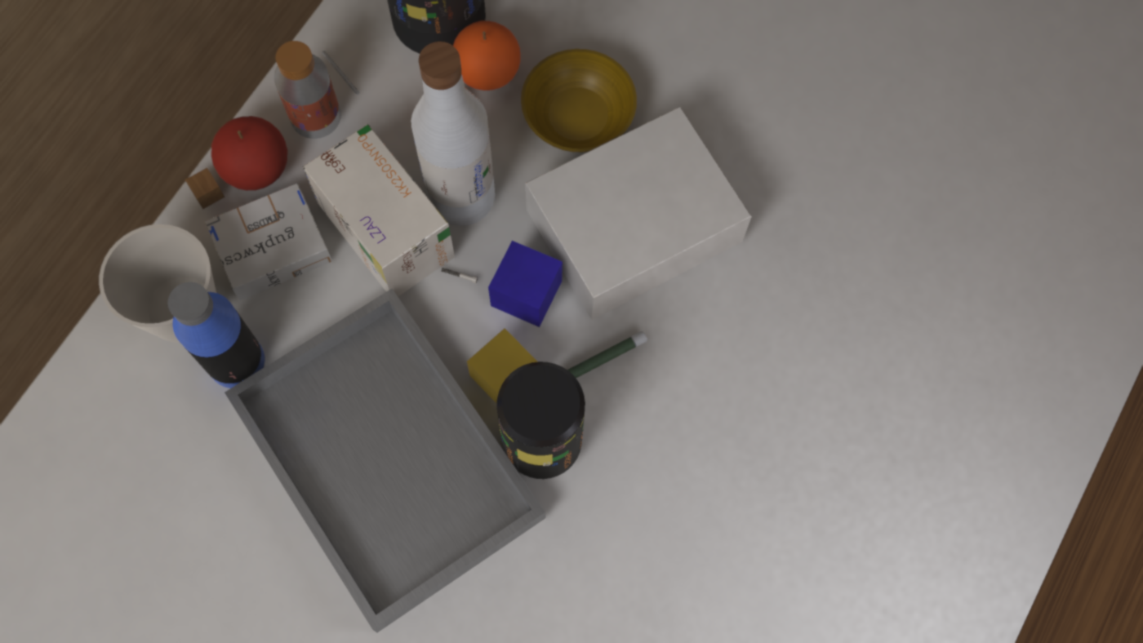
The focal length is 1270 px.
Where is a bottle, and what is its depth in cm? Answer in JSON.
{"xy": [452, 139], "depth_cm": 98.0}
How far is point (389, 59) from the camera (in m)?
1.176
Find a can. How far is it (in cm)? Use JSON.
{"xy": [541, 419], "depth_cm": 94.1}
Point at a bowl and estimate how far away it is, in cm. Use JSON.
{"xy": [578, 99], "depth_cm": 116.1}
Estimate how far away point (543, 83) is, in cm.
115.3
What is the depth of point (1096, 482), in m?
1.035
